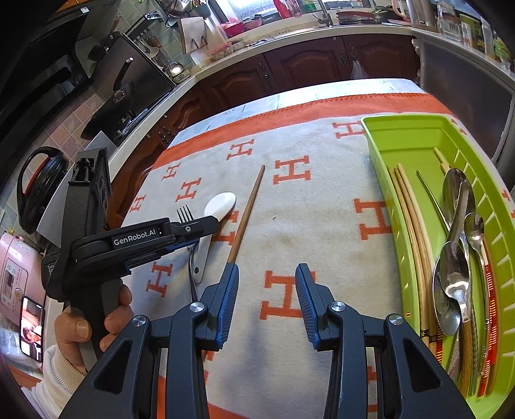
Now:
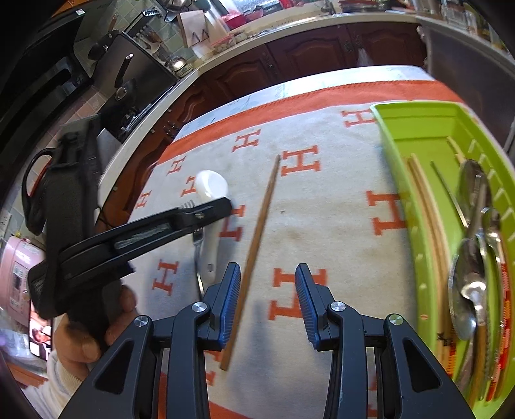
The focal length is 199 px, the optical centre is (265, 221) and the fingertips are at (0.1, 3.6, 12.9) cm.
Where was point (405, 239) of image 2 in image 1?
[390, 243]
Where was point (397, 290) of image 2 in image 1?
[384, 291]
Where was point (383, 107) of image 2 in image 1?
[373, 119]
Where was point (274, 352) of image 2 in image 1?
[267, 350]
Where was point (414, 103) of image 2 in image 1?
[403, 116]
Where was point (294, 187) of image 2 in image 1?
[286, 195]
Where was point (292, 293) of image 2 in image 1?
[283, 294]
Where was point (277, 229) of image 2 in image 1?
[269, 234]
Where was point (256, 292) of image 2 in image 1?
[249, 293]
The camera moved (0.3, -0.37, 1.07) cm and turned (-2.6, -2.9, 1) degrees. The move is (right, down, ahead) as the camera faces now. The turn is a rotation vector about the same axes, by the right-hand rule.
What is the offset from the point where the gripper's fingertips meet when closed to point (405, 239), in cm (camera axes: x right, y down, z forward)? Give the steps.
Match in image 1: (390, 243)
Lens distortion: too large to triangulate
Estimated depth ≈ 13.0 cm
Right of the camera ≈ 11.2 cm
Down from the camera ≈ 1.4 cm
From the fingertips = (right, down, depth) − fingertips = (11.2, 1.4, 13.0) − (0.1, 3.6, 12.9) = (11.1, -2.2, 0.1) cm
Is that point where the fingertips would close? no
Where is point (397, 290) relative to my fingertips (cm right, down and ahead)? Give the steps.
Match in image 1: (384, 291)
Lens distortion: too large to triangulate
Estimated depth ≈ 11.6 cm
Right of the camera ≈ 9.8 cm
Down from the camera ≈ 5.1 cm
From the fingertips = (right, down, depth) − fingertips = (9.8, 5.1, 11.6) − (0.1, 3.6, 12.9) = (9.7, 1.5, -1.3) cm
Is that point where the fingertips would close? no
